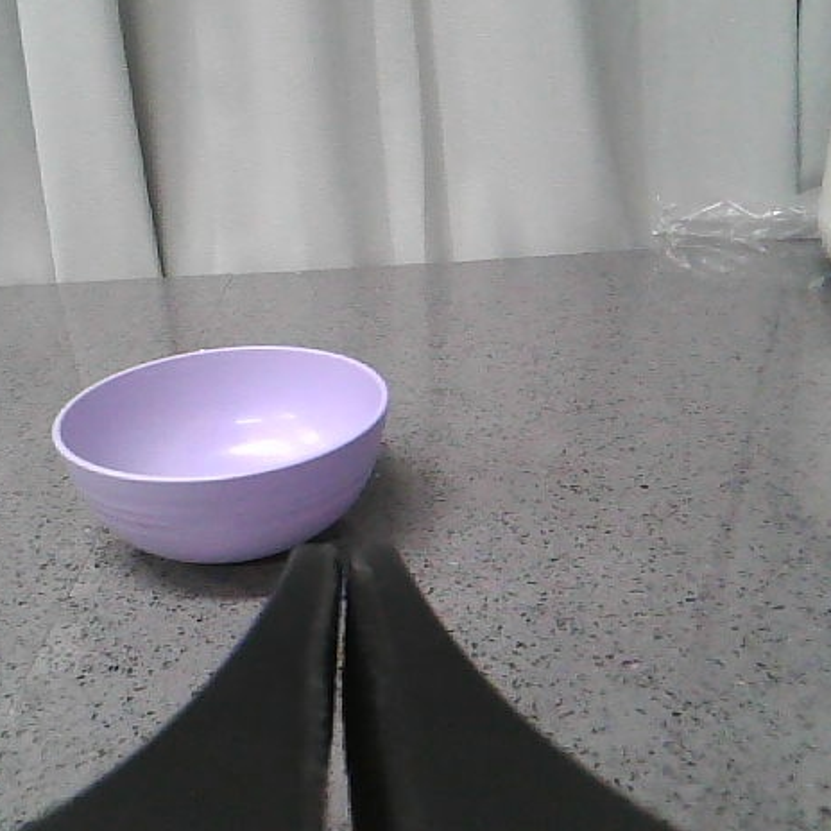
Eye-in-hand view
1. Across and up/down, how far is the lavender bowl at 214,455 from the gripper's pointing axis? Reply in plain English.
Aligning the claw with the lavender bowl at 214,455 in gripper coordinates takes 56 millimetres left and 102 millimetres down.
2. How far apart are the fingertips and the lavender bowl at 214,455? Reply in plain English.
Straight-line range from the fingertips to the lavender bowl at 214,455: 289 millimetres.
